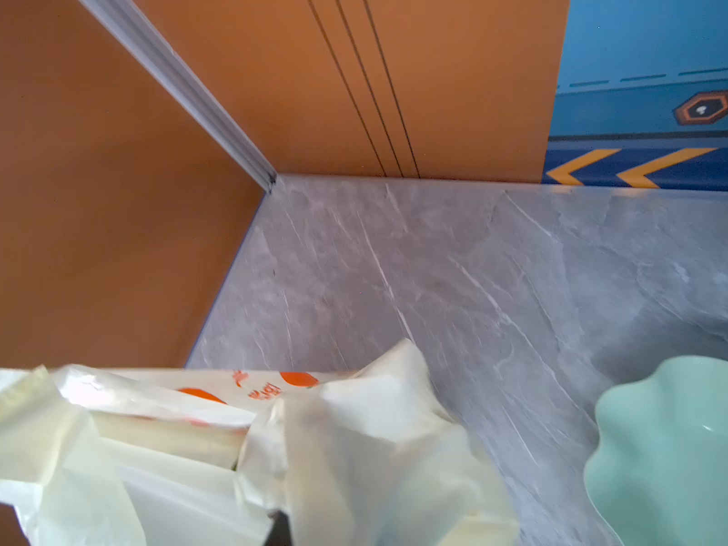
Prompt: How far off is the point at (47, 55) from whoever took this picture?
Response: Maybe 40.5 cm.

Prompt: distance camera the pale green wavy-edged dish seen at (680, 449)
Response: Roughly 35.3 cm from the viewpoint.

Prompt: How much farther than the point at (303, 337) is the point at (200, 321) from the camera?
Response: Depth difference is 14.6 cm.

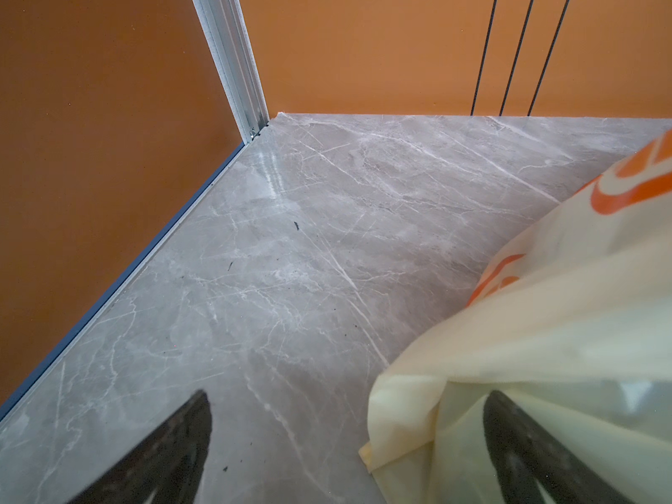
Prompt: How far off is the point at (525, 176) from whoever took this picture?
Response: Maybe 27.6 cm.

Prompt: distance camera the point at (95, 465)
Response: Roughly 15.9 cm from the viewpoint.

